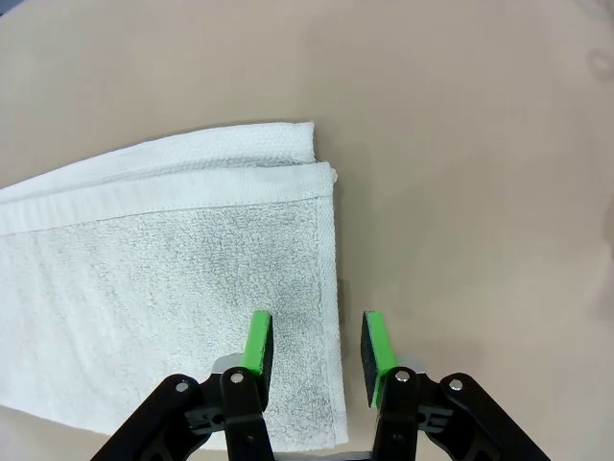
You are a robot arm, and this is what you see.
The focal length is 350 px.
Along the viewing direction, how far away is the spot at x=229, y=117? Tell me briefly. Depth: 146 millimeters.
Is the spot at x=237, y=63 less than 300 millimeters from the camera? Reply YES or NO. YES
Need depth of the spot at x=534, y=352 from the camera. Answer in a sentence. I'd estimate 174 millimeters.
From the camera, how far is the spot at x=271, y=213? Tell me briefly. Close to 156 millimeters.
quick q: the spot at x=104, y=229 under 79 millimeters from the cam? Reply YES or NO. NO
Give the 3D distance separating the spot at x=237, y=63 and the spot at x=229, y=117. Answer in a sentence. That's roughly 25 millimeters.
